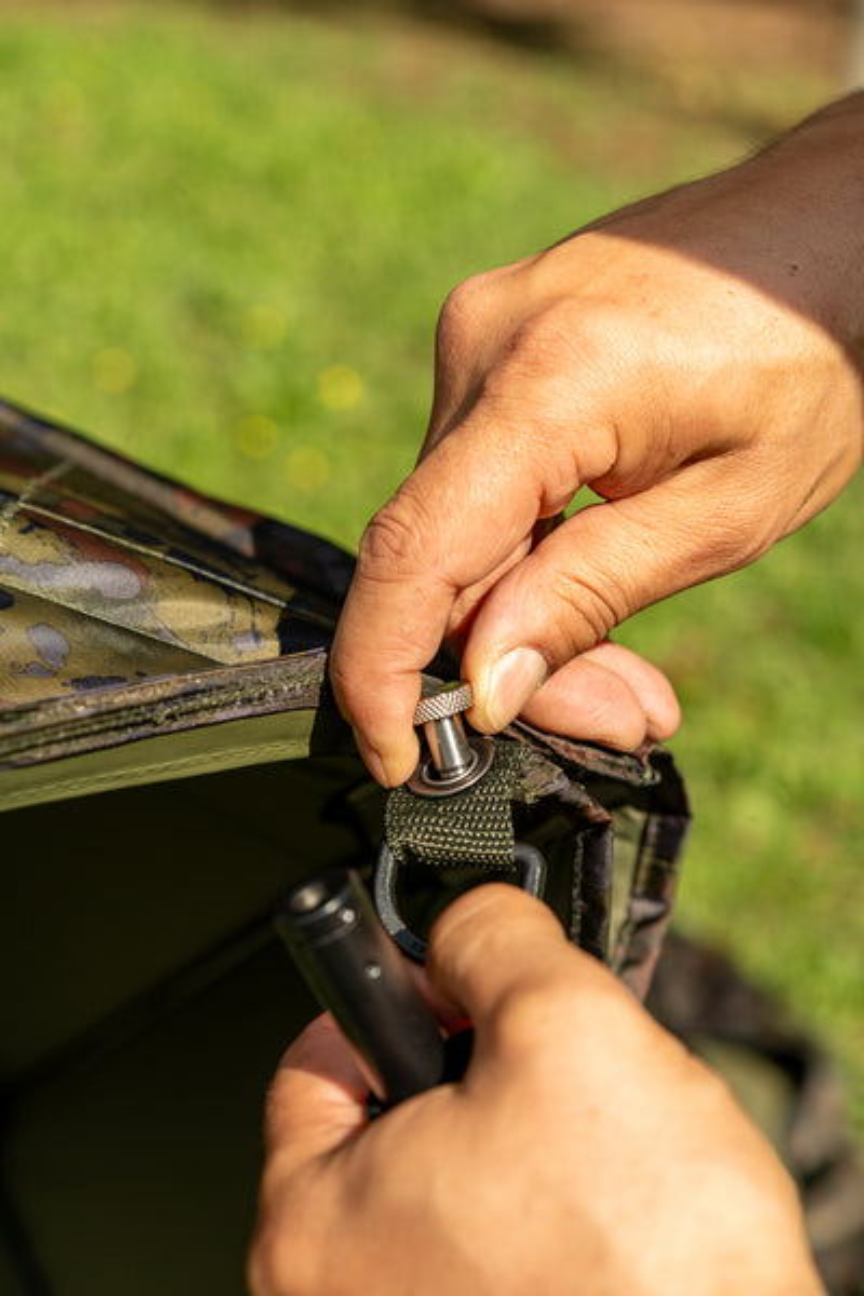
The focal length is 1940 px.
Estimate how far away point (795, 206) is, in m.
0.425
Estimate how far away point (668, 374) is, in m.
0.403
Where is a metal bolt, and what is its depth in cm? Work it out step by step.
Location: (448, 744)
Edge pixels: (446, 795), (450, 685)
Apparent span = √((450 - 446)² + (795 - 685)²) = 110 px
True span ≈ 2.1 cm
Distance = focal length · true span / apparent span = 1940 · 2.1 / 110 = 37.0 cm
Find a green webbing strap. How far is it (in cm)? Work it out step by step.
Location: (459, 819)
Edge pixels: (394, 854), (530, 757)
Apparent span = √((530 - 394)² + (854 - 757)²) = 167 px
True span ≈ 3.1 cm
Distance = focal length · true span / apparent span = 1940 · 3.1 / 167 = 36.0 cm
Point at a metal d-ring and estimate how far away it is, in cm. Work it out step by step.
Location: (392, 908)
Edge pixels: (379, 912), (545, 865)
Apparent span = √((545 - 379)² + (912 - 865)²) = 173 px
True span ≈ 3.2 cm
Distance = focal length · true span / apparent span = 1940 · 3.2 / 173 = 35.9 cm
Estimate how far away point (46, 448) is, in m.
0.451
